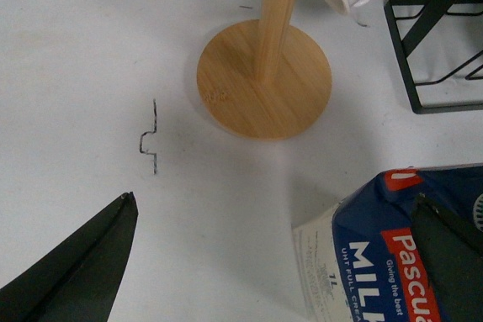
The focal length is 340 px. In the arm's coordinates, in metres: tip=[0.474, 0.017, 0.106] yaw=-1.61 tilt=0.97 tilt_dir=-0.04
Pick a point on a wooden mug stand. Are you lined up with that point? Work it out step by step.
Wooden mug stand: pixel (264, 74)
Going straight down, the gripper lands at: (240, 251)
Gap right in the picture ≈ 0.016 m
Gap up in the picture ≈ 0.141 m
Picture right, in the arm's axes = (cos(yaw), sin(yaw)) = (cos(-1.61), sin(-1.61)) = (-0.039, -0.999)
Picture up, in the arm's axes = (-sin(yaw), cos(yaw)) = (0.999, -0.039)
Move = gap right × picture right + gap up × picture up = 0.016 × (-0.039, -0.999) + 0.141 × (0.999, -0.039) = (0.140, -0.021) m
Target = tip + move = (0.474, 0.017) + (0.140, -0.021) = (0.614, -0.004) m
Length of the move = √(0.140² + (-0.021)²) = 0.142 m
Lined up (within 0.02 m)? 0.142 ≥ 0.02, so no
